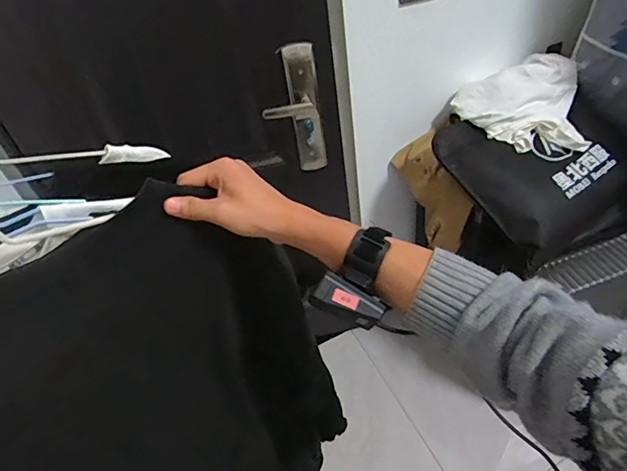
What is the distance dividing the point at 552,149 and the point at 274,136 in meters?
0.75

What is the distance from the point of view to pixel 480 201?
114.9 cm

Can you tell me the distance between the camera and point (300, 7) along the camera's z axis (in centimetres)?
104.3

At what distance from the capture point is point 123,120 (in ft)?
3.78

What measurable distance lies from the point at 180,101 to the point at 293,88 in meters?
0.28

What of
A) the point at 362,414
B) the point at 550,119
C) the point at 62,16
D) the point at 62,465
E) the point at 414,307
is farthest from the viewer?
the point at 362,414

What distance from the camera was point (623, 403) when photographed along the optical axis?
0.28m

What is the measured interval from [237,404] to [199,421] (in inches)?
2.01

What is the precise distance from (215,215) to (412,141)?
42.37 inches

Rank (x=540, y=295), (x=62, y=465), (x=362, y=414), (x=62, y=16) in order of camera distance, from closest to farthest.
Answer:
1. (x=540, y=295)
2. (x=62, y=465)
3. (x=62, y=16)
4. (x=362, y=414)

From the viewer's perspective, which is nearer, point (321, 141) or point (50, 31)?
point (50, 31)

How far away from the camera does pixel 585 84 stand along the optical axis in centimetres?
125.9

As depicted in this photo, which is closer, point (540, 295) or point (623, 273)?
point (540, 295)

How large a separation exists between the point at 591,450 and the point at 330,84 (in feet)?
3.38

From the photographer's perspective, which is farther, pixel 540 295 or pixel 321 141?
pixel 321 141

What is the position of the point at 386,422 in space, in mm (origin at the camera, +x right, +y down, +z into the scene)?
(254, 647, 1542)

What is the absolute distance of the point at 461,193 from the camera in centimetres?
124.3

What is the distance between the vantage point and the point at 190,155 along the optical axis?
123.7 cm

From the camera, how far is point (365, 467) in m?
1.47

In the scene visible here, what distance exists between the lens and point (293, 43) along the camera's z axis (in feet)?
3.51

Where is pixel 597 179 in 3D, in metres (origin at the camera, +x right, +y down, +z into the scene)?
(0.732, -0.146, 1.111)

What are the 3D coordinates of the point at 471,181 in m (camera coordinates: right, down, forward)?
(0.412, -0.141, 1.149)

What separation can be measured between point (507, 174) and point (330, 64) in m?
0.53
